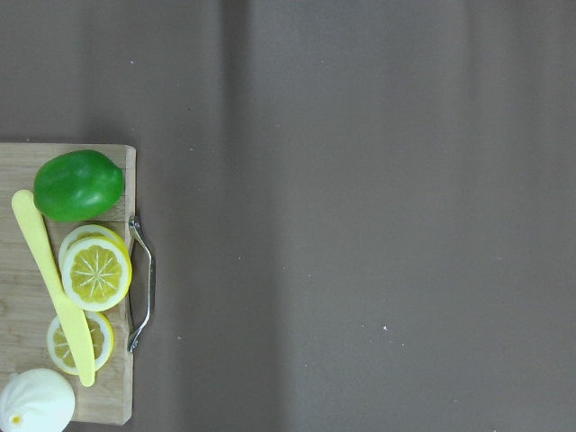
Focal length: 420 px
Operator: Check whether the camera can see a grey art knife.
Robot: no
Operator: Find the yellow knife. Give the pixel, then the depth in mm.
Robot: (50, 279), 345 mm
